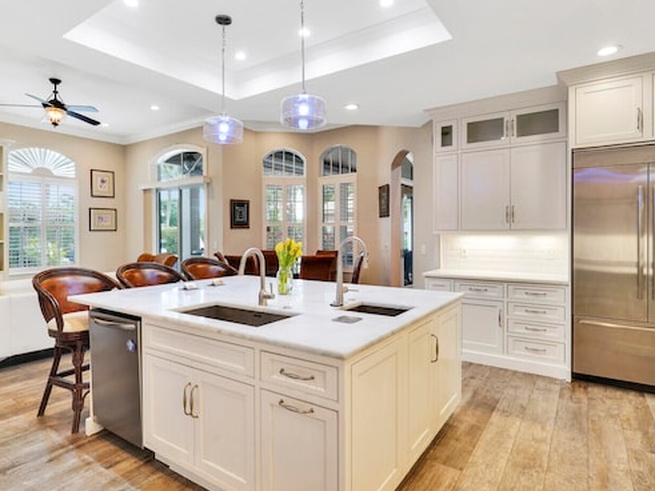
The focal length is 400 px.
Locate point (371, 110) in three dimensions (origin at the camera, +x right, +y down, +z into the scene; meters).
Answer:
(0.52, -1.62, 4.70)

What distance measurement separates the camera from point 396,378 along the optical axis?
1926 millimetres

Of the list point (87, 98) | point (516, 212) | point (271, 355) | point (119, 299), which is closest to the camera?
point (271, 355)

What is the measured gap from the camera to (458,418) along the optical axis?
2.94m

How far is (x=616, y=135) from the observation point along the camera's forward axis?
11.1 ft

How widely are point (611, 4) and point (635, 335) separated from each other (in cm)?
257

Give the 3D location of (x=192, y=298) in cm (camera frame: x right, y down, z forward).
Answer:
(-88, 34, 257)

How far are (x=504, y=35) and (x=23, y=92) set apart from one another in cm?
608

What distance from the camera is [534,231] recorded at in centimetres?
402

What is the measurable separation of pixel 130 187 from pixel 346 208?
178 inches

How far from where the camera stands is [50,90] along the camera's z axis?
17.2 feet

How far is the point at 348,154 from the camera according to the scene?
24.1 feet

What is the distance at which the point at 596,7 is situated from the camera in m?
2.51

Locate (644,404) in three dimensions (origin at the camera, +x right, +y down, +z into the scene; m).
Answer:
(2.47, 1.24, 3.18)

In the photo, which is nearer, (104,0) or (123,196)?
(104,0)

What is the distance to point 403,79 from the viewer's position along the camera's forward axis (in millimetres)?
3720

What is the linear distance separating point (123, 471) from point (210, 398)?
85 cm

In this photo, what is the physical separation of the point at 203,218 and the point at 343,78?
13.7 feet

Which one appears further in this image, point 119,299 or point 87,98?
point 87,98

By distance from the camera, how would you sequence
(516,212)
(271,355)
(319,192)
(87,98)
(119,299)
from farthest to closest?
(319,192) → (87,98) → (516,212) → (119,299) → (271,355)

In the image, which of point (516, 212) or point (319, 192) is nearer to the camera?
point (516, 212)

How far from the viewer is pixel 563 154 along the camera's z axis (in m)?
3.84

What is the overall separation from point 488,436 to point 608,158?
2.54 m
